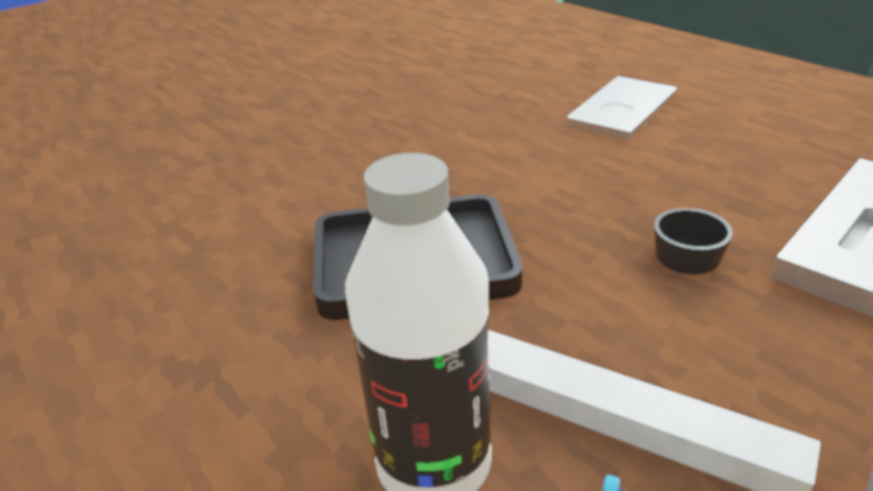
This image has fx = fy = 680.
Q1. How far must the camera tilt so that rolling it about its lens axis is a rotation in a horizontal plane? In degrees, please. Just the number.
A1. 55

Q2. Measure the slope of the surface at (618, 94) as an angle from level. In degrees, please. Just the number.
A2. 0

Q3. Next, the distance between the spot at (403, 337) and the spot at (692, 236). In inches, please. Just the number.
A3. 11.4

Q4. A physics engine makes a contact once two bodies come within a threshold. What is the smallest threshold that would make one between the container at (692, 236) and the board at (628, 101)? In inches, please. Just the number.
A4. 5.9

